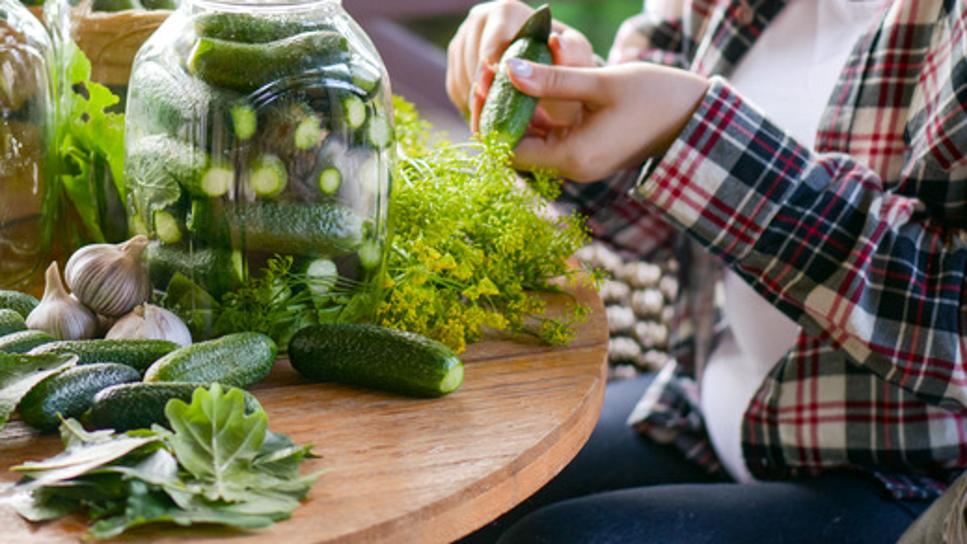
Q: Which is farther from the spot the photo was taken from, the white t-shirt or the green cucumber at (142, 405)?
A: The white t-shirt
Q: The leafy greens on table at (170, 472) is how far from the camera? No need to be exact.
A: ~4 ft
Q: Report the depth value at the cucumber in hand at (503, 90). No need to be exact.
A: ~5 ft
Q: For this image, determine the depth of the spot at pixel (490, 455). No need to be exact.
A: ~4 ft
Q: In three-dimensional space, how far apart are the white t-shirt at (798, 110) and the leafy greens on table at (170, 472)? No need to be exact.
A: ~2 ft
